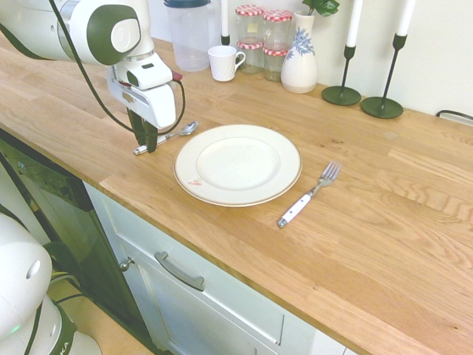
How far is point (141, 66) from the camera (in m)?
0.576
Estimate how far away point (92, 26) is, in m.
0.452
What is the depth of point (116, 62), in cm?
50.3
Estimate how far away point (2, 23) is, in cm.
45.7
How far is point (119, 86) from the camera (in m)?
0.660
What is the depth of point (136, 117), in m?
0.700
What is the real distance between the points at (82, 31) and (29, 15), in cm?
8.6
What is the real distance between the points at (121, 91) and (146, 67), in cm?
11.7
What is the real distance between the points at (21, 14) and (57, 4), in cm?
5.1
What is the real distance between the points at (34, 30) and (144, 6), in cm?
16.8
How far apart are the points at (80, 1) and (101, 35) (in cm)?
5.8
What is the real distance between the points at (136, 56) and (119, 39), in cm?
8.8
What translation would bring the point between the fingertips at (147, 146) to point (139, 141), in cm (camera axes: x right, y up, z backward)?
-2.0, 0.9, -0.3
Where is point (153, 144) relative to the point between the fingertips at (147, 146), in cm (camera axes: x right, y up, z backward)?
2.2, 0.3, 3.1
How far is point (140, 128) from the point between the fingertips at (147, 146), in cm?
4.2
